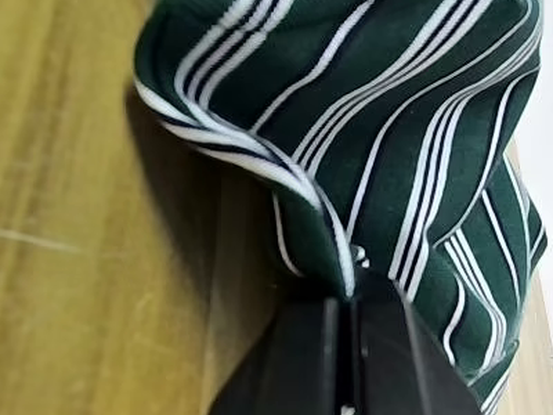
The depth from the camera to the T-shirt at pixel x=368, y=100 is 0.10 meters.
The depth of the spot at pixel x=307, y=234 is 0.09 meters.
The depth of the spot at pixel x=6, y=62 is 0.08 meters.
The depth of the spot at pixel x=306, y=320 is 0.07 meters.
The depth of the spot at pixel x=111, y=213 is 0.09 meters.
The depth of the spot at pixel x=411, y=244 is 0.11 meters.
